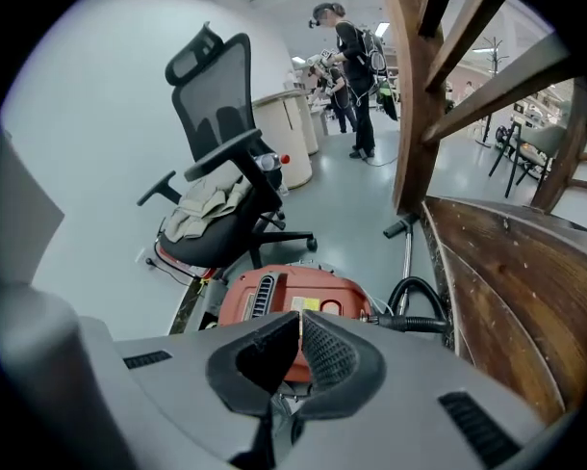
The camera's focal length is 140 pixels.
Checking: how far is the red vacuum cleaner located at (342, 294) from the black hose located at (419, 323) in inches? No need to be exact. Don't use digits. ten inches
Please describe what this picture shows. From behind a gripper, the picture shows a black office chair with a beige cloth on its seat, a red machine with a black hose on the floor, a wooden structure on the right, and people wearing dark clothing in the background.
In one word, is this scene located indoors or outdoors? Indoors
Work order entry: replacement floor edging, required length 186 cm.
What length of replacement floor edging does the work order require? The work order requires 186 cm of replacement floor edging.
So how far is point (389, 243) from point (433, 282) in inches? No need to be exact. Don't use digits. twelve inches
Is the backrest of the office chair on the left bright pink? No, it is black.
